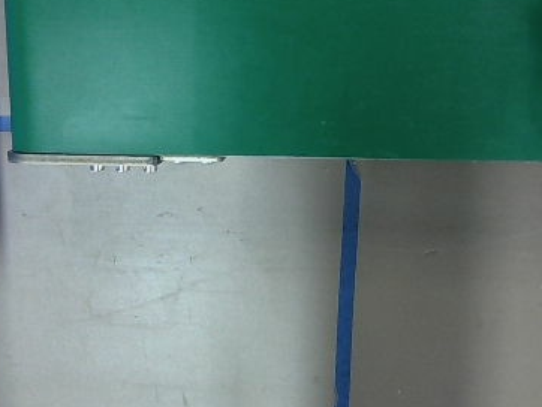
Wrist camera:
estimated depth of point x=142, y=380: 47.0 cm
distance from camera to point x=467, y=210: 43.8 cm
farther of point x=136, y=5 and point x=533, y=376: point x=533, y=376
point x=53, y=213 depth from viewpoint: 44.9 cm
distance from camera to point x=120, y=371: 46.9 cm
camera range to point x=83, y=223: 45.0 cm
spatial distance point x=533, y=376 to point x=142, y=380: 25.9 cm
